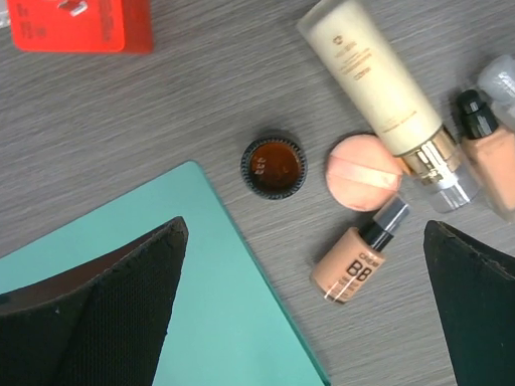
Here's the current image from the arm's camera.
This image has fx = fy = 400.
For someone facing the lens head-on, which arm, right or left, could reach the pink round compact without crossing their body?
Left
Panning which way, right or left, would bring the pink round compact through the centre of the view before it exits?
Right
